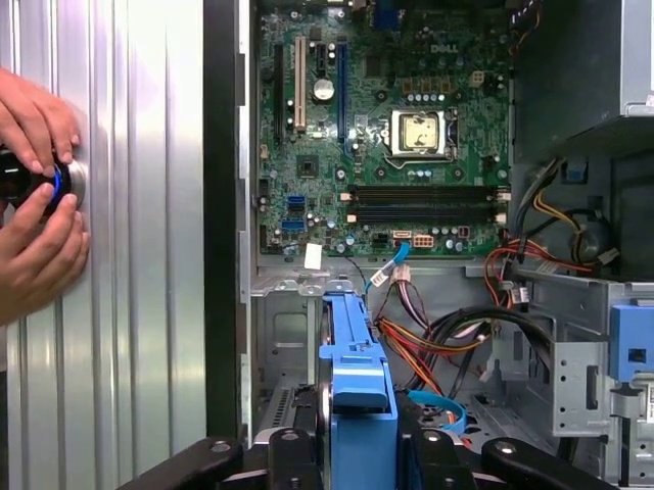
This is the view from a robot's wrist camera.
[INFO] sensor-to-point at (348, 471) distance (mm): 118
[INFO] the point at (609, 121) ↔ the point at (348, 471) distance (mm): 276
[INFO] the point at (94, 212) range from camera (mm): 418
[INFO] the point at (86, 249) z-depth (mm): 410
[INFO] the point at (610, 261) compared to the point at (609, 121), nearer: point at (609, 121)
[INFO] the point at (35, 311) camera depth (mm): 413
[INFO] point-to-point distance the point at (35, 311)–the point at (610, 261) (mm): 580
